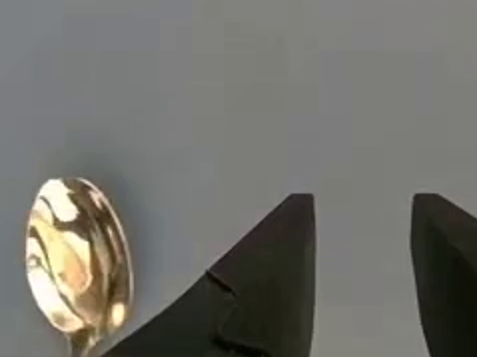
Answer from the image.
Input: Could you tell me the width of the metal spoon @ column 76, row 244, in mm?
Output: 32 mm
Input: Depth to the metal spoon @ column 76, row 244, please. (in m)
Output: 0.193 m
